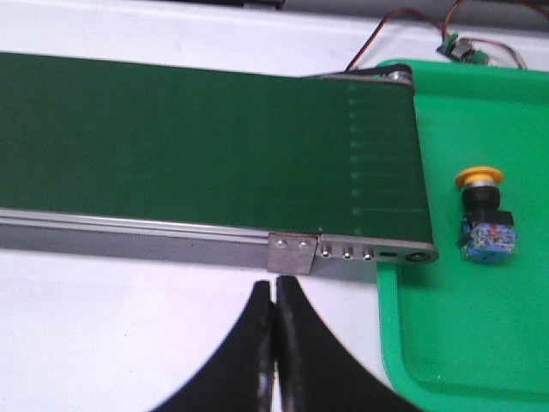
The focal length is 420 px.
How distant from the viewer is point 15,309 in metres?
0.317

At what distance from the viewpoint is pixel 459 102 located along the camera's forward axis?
406mm

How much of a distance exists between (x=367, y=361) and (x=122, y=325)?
0.181m

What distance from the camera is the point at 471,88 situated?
1.307ft

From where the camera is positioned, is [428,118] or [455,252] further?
[428,118]

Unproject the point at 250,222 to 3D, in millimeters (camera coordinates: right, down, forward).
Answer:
(-18, 17, 278)

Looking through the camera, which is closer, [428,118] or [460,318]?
[460,318]

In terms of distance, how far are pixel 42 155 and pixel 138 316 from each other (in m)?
0.134

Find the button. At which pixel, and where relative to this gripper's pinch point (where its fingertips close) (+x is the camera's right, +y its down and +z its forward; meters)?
[485, 215], offset (0.156, -0.018, 0.202)

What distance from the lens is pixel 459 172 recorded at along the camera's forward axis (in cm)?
37.1

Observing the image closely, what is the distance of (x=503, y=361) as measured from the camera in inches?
11.80

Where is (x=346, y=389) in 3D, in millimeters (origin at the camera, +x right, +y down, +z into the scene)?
(11, 30, 66)

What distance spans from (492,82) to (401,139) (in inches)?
5.86

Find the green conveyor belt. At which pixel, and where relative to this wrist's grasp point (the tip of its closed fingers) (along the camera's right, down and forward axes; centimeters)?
(207,146), offset (-5.2, -6.9, 18.6)

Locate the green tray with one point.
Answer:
(481,343)

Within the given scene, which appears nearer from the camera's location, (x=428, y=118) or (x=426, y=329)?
(x=426, y=329)

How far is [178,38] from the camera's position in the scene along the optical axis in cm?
43.5

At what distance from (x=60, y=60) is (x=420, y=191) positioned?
0.291 m

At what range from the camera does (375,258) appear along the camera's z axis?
287mm

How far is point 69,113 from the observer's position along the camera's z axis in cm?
31.1
